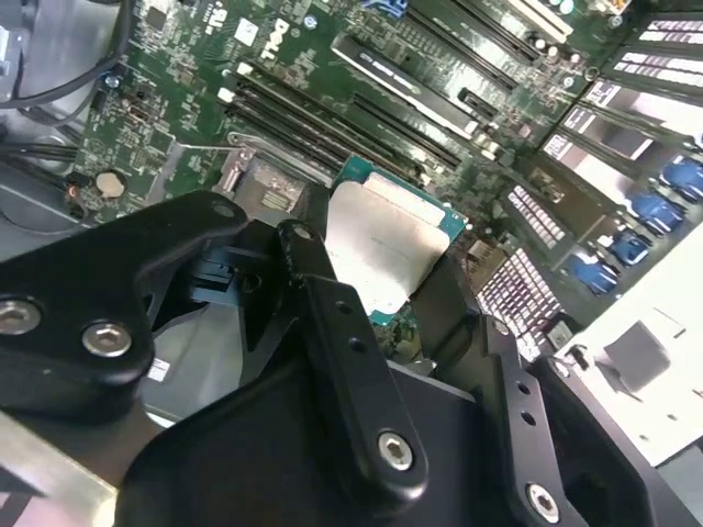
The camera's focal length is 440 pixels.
Check which of the cpu at 385,247 and the spot at 75,119 is farther from the camera.
the spot at 75,119
I need to know: is the spot at 200,228 nearer the camera than the spot at 74,210 is? Reply YES or NO.
YES
between the spot at 433,349 and the spot at 28,54 which is further from camera
the spot at 28,54
Distance of the spot at 312,479 from the lens?
about 2.4 inches
what depth is the spot at 587,242 at
about 9.0 inches
Distance between the cpu at 385,247 and the spot at 433,349 please
about 1.4 inches
